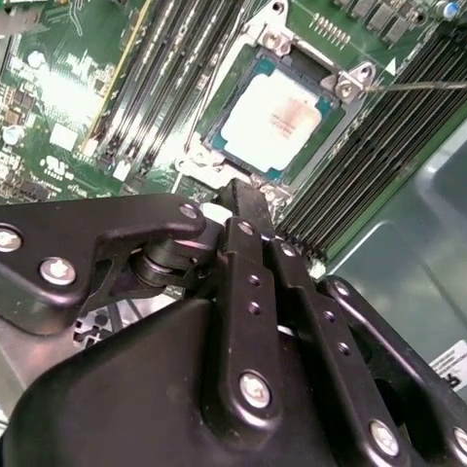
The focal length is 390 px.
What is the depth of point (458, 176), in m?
0.20
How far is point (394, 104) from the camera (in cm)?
20.6
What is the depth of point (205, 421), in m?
0.06
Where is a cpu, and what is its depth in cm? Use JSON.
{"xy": [271, 121], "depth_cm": 20.4}
